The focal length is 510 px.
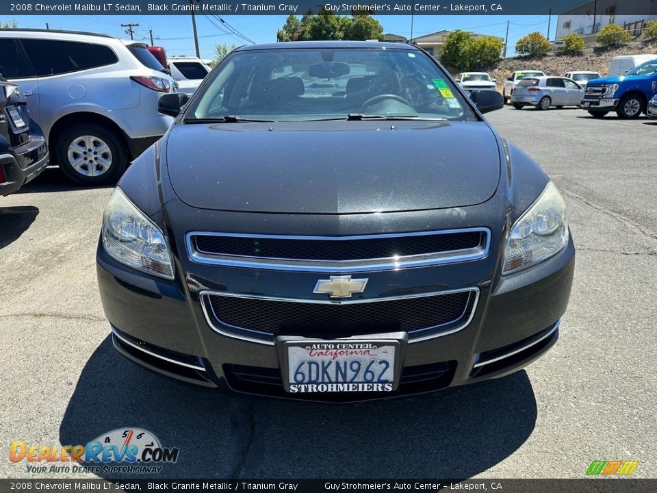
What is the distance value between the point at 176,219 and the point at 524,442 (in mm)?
1616

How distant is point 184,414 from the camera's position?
222 centimetres

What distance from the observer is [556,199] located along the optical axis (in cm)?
208

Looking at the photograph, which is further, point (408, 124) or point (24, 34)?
point (24, 34)

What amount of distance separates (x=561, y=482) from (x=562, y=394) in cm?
56

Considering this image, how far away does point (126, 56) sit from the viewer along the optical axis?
6414 mm

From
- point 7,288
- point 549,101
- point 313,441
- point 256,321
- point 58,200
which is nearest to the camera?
point 256,321

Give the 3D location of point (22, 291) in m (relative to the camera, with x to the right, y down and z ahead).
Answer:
(-2.08, 0.31, 3.46)

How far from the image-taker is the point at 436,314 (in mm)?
1744

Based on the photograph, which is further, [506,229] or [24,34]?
[24,34]

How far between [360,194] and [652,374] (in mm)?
1759

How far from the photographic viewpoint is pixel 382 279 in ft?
5.47

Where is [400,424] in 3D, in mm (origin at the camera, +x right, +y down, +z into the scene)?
(305, 752, 2146)

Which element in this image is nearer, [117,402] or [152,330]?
[152,330]

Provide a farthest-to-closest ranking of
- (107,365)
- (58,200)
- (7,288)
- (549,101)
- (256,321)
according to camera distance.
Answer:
(549,101) → (58,200) → (7,288) → (107,365) → (256,321)

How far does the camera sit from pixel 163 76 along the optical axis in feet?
22.0

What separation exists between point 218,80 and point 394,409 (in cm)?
225

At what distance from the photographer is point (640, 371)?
2473 mm

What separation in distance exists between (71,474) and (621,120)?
56.5 ft

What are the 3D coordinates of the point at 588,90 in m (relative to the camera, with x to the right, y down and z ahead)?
(8.47, -5.10, 16.58)

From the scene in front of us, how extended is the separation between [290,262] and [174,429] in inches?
38.9

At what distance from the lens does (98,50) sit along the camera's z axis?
636 centimetres

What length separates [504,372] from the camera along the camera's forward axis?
191cm
